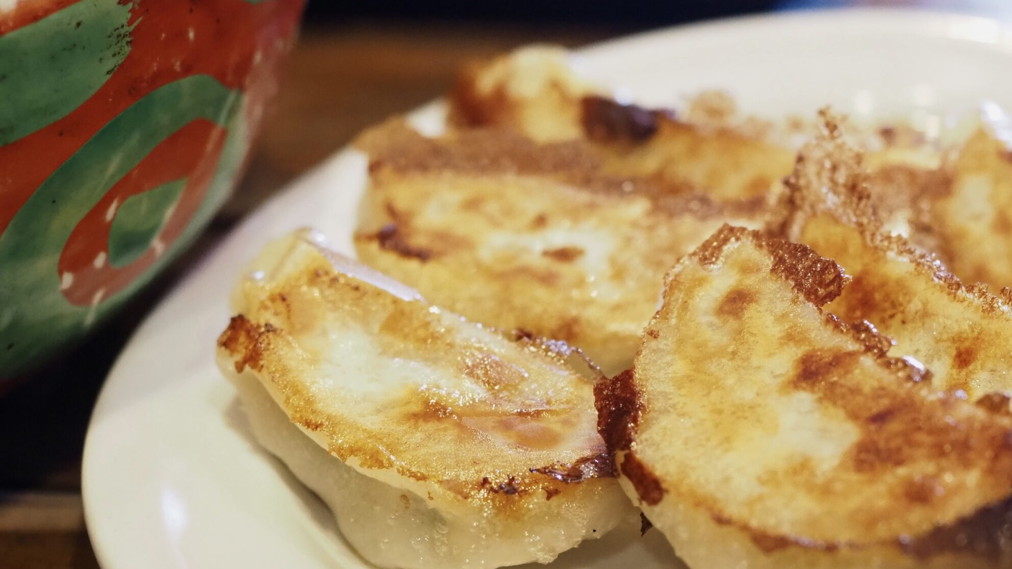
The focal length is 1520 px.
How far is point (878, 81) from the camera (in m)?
0.359
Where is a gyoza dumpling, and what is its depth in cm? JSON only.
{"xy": [418, 419], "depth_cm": 24.2}
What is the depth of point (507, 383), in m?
0.253
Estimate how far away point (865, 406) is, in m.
0.215
